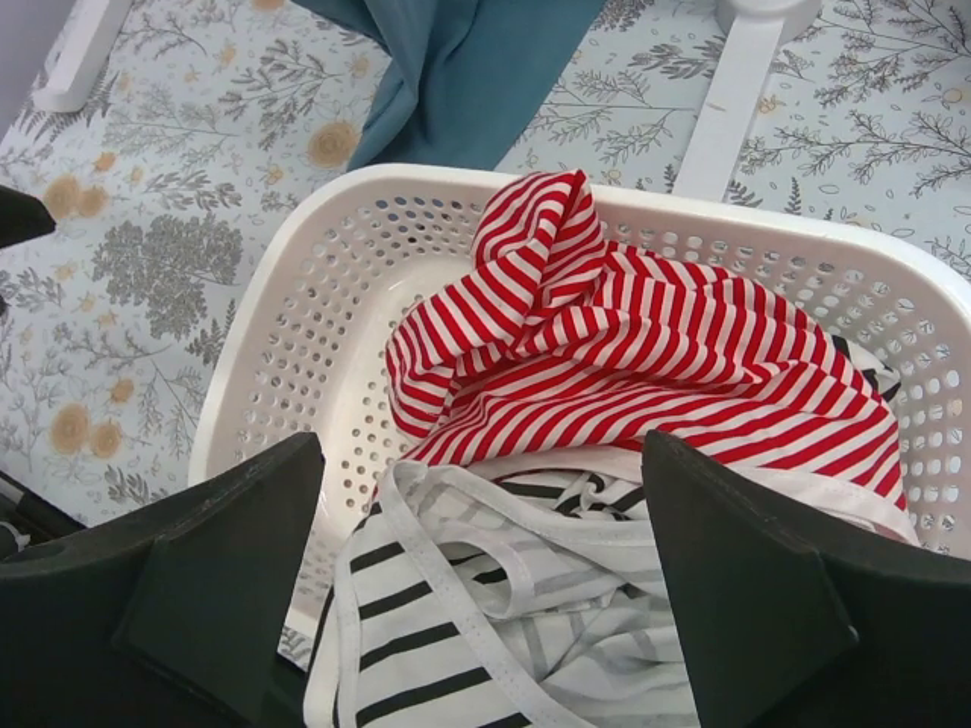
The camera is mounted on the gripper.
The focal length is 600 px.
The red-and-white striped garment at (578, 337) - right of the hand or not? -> Yes.
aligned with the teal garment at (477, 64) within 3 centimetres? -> No.
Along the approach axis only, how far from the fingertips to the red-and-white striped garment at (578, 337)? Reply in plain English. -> Only counting the approach direction, the red-and-white striped garment at (578, 337) is forward of the fingertip plane by 10 centimetres.
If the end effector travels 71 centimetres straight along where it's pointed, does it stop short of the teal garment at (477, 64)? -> No.
